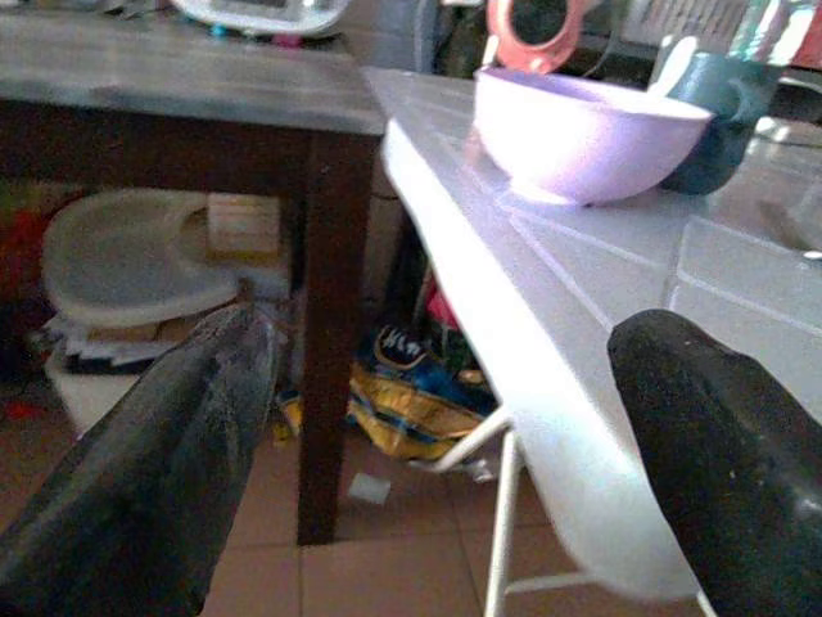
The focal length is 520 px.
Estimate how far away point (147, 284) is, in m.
0.89
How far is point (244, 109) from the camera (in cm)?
43.6
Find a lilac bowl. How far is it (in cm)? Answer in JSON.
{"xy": [586, 127], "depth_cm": 26.8}
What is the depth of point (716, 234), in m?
0.31
